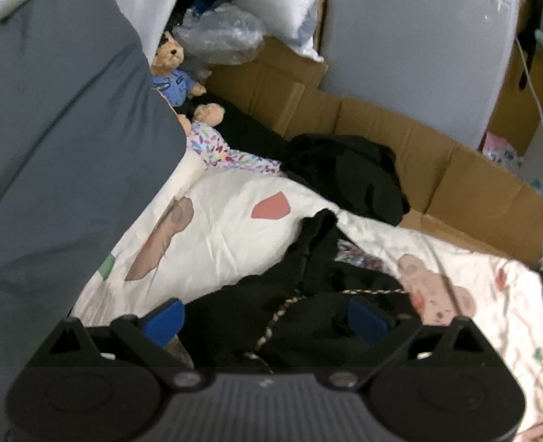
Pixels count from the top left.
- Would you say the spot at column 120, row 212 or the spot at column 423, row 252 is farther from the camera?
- The spot at column 423, row 252 is deeper.
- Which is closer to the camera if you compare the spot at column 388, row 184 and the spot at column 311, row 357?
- That's the spot at column 311, row 357.
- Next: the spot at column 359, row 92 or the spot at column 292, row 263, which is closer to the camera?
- The closer one is the spot at column 292, row 263.
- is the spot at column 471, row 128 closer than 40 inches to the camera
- yes
